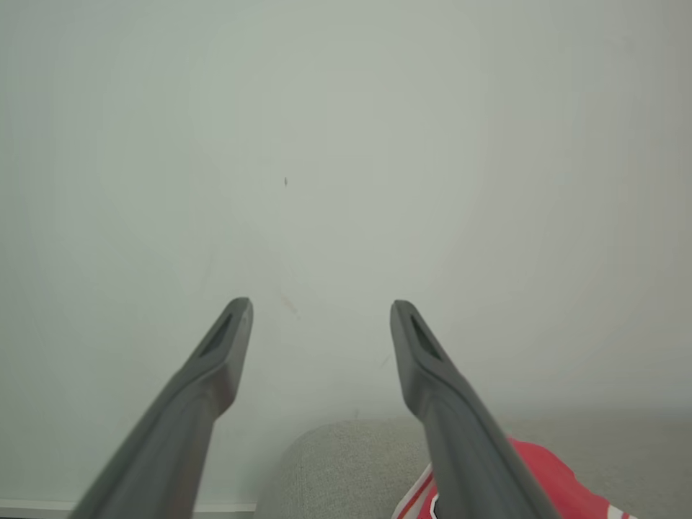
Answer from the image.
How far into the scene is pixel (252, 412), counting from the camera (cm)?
51.1 cm.
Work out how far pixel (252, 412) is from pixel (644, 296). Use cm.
67.5 cm.
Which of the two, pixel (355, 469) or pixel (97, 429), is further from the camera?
Pixel (97, 429).
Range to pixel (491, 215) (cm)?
51.7 cm.
